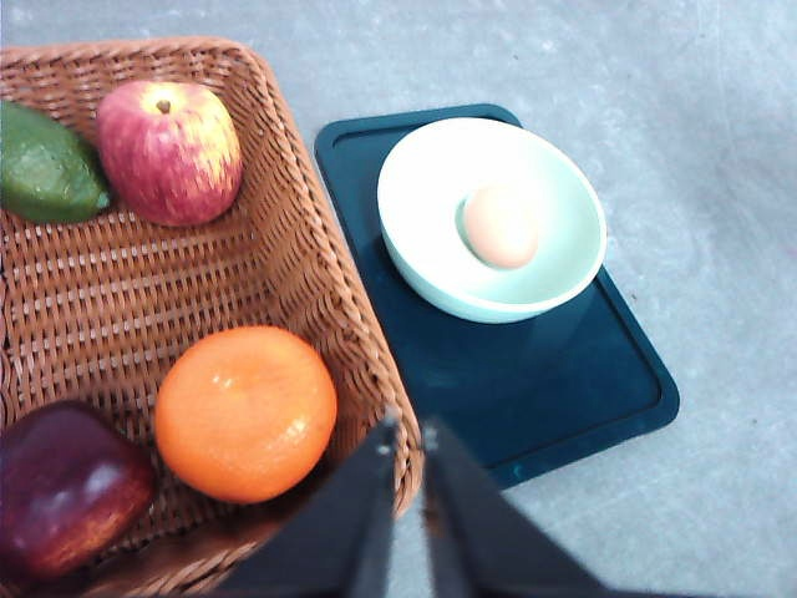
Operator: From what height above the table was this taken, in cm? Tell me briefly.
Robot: It's 30.3 centimetres up.
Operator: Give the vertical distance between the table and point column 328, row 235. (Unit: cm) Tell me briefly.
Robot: Its height is 6.0 centimetres.
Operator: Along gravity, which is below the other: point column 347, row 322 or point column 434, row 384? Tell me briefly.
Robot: It's point column 434, row 384.
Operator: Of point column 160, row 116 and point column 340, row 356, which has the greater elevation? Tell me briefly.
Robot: It's point column 160, row 116.
